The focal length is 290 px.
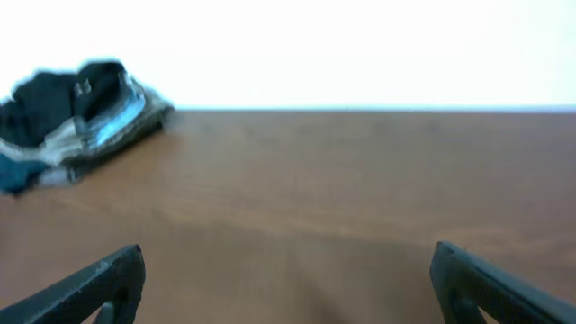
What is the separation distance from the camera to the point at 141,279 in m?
0.10

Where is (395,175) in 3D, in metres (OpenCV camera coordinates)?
(0.153, 0.021, 0.404)

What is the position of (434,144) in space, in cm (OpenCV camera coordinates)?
(23.5, -2.6, 46.0)

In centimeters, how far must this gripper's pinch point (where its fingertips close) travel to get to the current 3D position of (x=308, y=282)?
20.3

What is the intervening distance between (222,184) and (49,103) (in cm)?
35.3

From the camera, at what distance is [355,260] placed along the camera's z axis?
295 mm

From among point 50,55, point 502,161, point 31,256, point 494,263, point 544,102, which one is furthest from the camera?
point 50,55

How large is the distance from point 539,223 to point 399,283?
0.18 m

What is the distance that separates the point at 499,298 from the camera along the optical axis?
0.07m

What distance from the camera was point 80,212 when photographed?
0.40 meters

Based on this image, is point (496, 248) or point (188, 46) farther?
point (188, 46)

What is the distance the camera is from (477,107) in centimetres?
53.2

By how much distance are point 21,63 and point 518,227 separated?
105.4 centimetres

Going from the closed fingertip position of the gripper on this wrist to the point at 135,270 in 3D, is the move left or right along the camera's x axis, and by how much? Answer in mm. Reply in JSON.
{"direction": "left", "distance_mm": 47}

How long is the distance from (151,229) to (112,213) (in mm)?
77

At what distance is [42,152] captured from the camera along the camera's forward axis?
18.22 inches

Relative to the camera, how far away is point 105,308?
3.27 inches

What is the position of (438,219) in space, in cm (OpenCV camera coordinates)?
(17.4, 6.6, 33.0)

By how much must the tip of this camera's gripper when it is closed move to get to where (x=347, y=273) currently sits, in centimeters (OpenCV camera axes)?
(6.1, 7.5, 18.9)

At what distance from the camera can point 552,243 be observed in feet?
0.94

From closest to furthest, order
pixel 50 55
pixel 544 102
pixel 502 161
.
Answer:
pixel 502 161
pixel 544 102
pixel 50 55

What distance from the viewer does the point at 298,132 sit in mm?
537

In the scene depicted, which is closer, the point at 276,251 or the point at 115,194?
the point at 276,251

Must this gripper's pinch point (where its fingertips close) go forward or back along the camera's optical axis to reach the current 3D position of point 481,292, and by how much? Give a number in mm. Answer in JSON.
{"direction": "back", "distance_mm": 24}

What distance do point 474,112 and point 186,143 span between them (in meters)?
0.54

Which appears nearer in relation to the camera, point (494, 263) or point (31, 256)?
point (494, 263)

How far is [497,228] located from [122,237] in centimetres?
43.0
